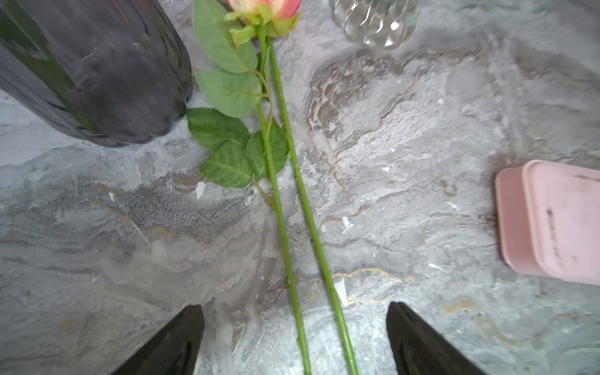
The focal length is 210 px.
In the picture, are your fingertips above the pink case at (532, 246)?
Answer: No.
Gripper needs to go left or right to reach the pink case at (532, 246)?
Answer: Right.
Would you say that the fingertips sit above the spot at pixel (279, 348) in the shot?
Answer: Yes.
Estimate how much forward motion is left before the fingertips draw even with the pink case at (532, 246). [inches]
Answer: 2.5 inches.
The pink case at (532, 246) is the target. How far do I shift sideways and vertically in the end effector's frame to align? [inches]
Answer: Right: 7.2 inches and down: 0.8 inches.
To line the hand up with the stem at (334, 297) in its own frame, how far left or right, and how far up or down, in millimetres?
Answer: Right: 29 millimetres and down: 47 millimetres.
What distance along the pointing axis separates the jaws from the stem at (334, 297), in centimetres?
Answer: 4.3 centimetres.
